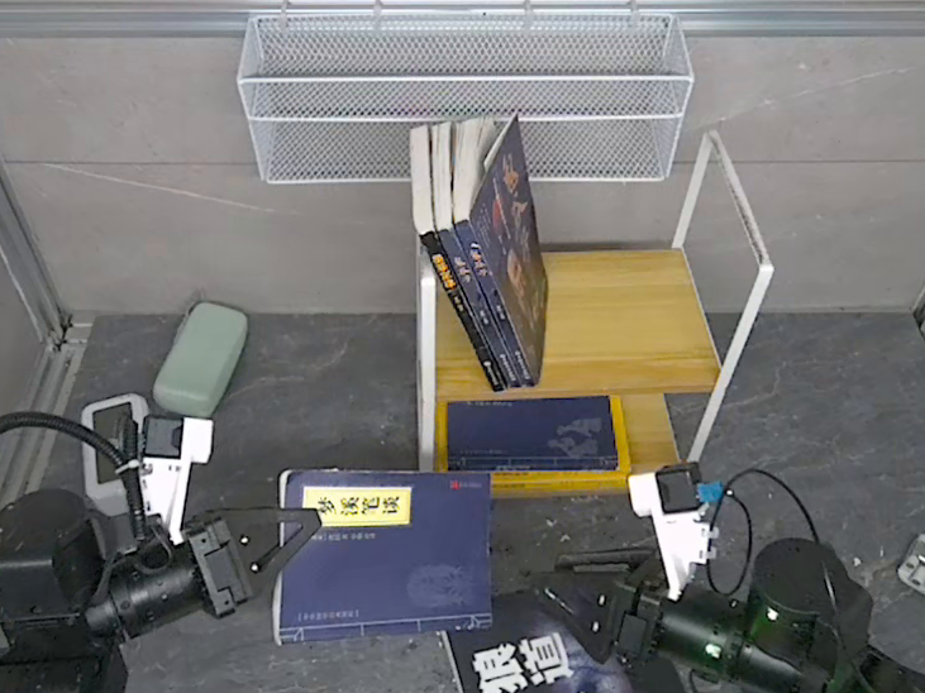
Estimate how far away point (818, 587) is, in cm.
56.8
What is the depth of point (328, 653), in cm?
93.6
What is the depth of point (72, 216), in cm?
116.9
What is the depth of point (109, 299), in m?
1.23
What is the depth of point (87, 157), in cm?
109.2
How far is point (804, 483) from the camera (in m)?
1.07
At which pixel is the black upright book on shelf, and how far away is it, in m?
(420, 156), 0.791 m
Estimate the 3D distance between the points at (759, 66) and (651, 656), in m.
0.68
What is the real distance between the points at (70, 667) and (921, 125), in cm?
102.3
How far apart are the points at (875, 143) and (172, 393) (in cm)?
87.5
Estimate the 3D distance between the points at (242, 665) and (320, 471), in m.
0.32
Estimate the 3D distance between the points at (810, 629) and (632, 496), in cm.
15.1
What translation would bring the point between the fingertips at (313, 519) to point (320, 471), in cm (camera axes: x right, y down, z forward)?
0.6, -3.7, 0.0
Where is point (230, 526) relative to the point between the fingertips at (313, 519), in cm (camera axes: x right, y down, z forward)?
-5.1, -0.1, -5.1
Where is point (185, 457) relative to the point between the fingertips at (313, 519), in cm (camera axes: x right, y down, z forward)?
-8.3, -5.1, -5.3
